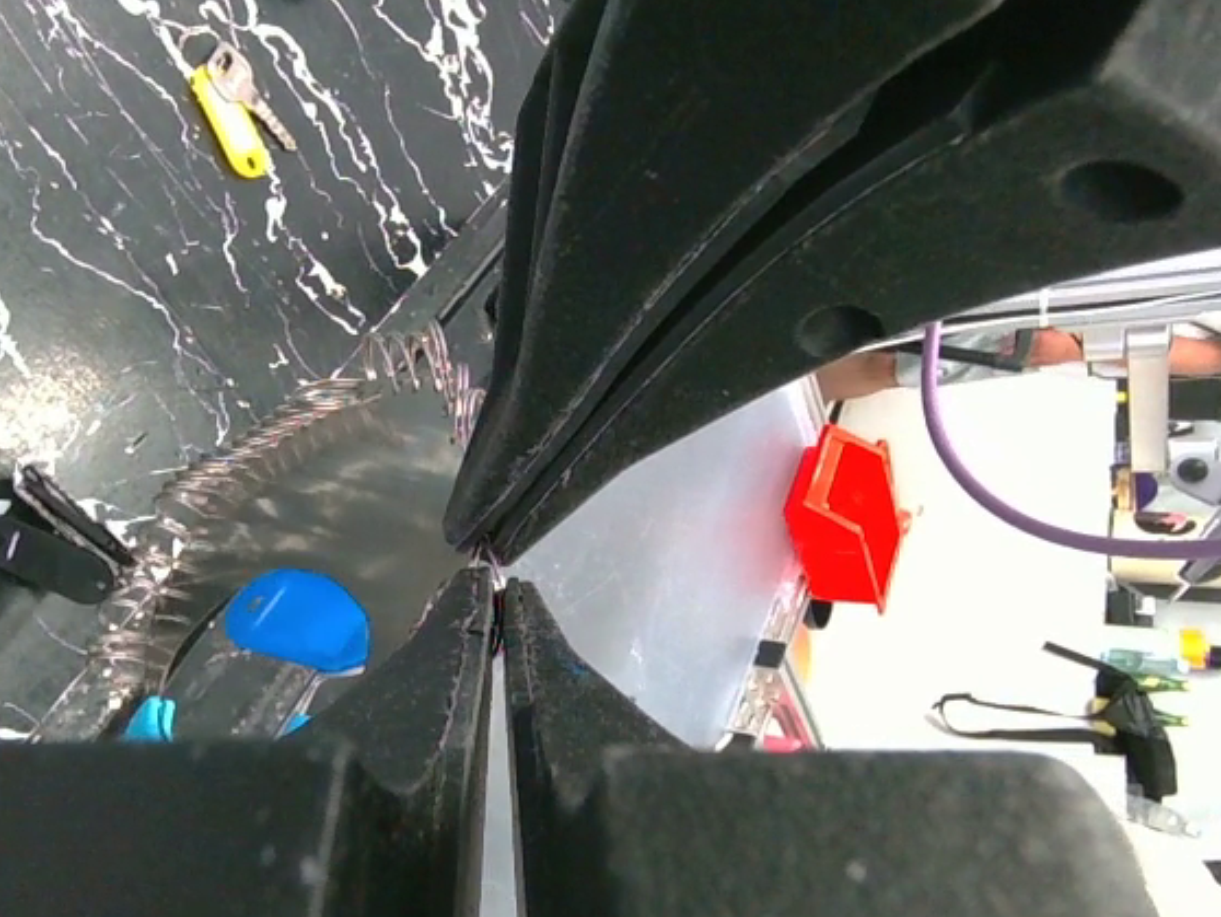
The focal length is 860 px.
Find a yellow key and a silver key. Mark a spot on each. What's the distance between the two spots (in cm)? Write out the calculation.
Yellow key: pixel (239, 136), depth ≈ 37.8 cm
Silver key: pixel (228, 66), depth ≈ 37.5 cm
Gap in the image plane ≈ 3.0 cm
Depth gap = 37.8 − 37.5 = 0.3 cm
Distance = √(gap in the image plane² + depth gap²) = √(3.0² + 0.3²) = 3.0 cm
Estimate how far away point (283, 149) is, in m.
0.40
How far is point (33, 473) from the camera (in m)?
0.31
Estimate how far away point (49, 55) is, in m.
0.32
